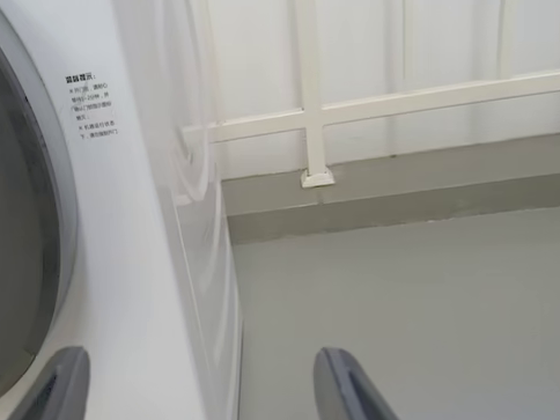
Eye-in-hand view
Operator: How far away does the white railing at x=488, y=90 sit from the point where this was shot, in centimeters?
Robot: 126.6 cm
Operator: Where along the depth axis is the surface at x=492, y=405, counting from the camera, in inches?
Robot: 28.6 in
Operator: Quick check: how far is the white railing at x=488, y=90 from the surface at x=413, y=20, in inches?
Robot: 8.4 in
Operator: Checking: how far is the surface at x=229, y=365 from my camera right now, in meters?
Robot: 0.700 m
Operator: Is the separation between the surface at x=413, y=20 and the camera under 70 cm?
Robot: no
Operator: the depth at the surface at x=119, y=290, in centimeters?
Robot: 46.3 cm
